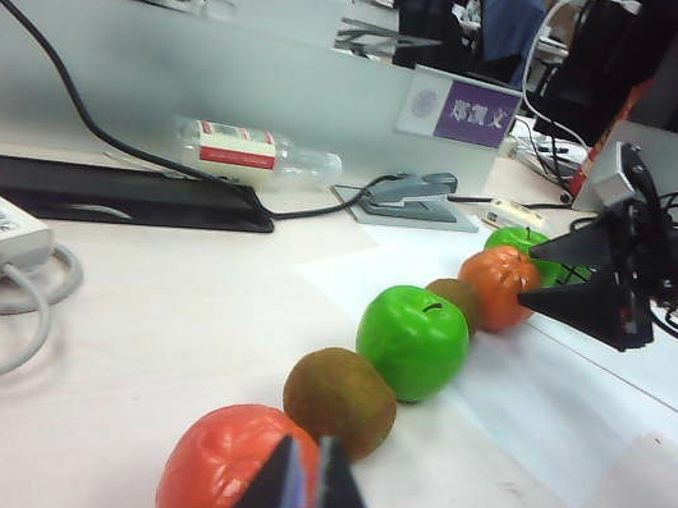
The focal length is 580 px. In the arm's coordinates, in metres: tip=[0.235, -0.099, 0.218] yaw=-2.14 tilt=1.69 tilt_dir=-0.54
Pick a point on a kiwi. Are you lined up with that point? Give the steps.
Kiwi: at (337, 397)
Where the gripper would land, going straight down: below the picture
Offset right in the picture ≈ 0.029 m
Offset up in the picture ≈ 0.201 m
Picture right, in the arm's axes = (cos(yaw), sin(yaw)) = (cos(-2.14), sin(-2.14)) = (-0.539, -0.842)
Picture up, in the arm's axes = (-sin(yaw), cos(yaw)) = (0.842, -0.539)
Move = offset right · picture right + offset up · picture up = 0.029 · (-0.539, -0.842) + 0.201 · (0.842, -0.539) = (0.154, -0.133) m
Goal = tip + move = (0.235, -0.099) + (0.154, -0.133) = (0.389, -0.232) m
Length of the move = √(0.154² + (-0.133)²) = 0.203 m
Lined up (within 0.02 m)? 0.203 ≥ 0.02, so no
